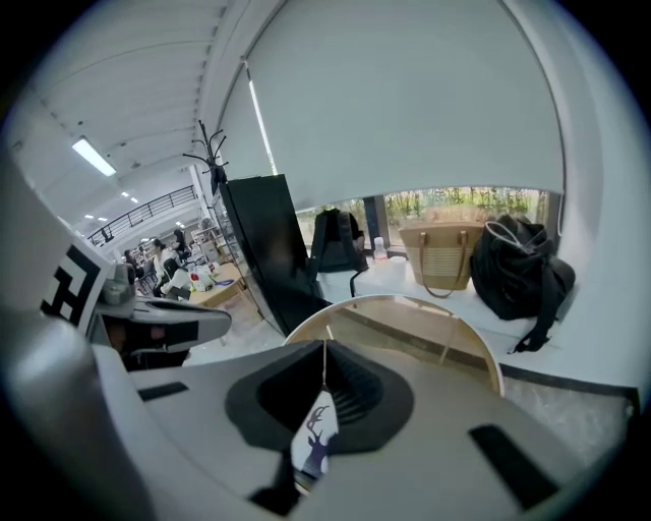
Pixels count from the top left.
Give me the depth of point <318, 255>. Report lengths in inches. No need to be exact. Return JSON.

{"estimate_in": 36}

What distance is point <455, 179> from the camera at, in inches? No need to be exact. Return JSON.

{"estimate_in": 18}

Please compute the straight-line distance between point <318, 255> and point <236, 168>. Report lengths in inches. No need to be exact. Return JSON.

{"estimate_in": 73}

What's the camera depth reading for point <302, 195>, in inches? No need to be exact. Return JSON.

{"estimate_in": 44}

